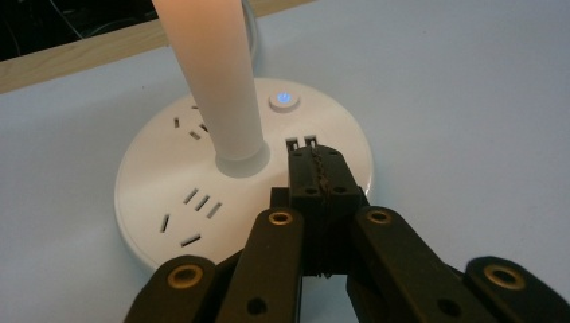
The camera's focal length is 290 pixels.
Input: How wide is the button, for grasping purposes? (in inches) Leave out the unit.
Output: 0.6
